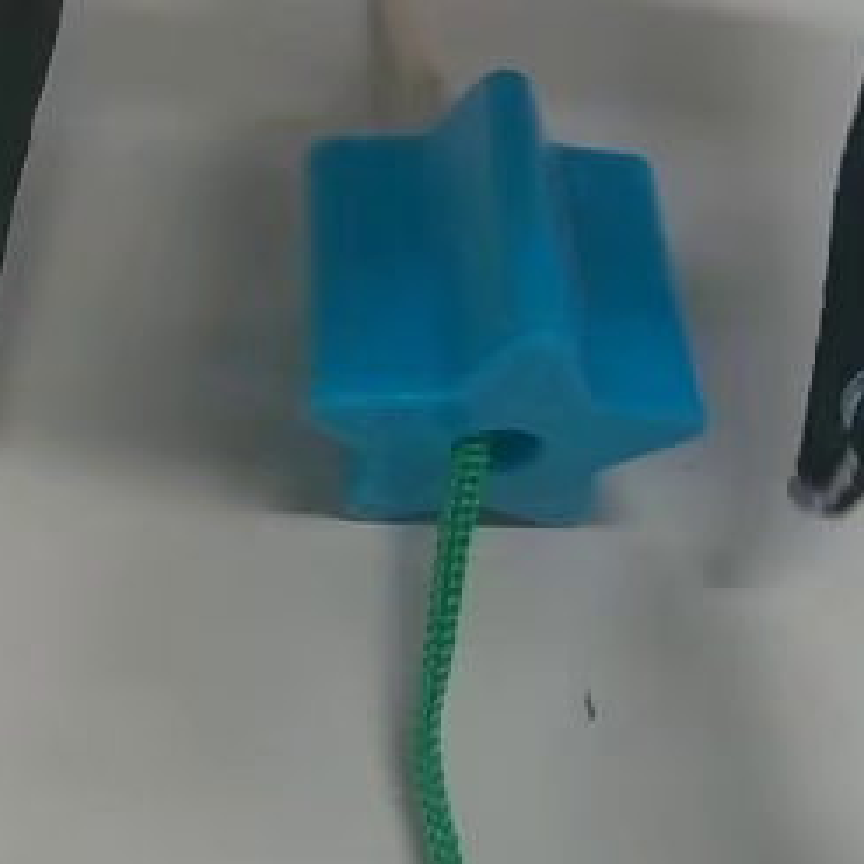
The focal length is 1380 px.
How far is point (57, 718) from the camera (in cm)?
10.9
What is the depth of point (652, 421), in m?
0.106
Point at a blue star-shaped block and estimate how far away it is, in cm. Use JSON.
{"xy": [491, 292], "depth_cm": 10.5}
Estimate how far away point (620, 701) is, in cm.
11.3
